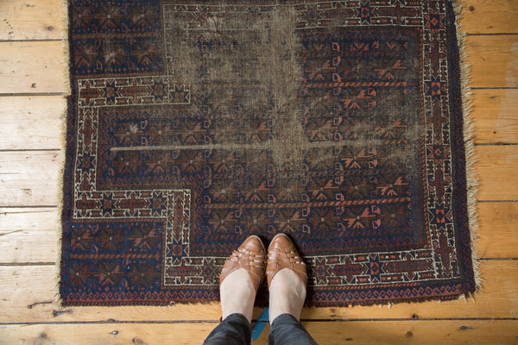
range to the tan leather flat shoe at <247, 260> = 74.8 cm
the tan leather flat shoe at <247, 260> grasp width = 8.7 cm
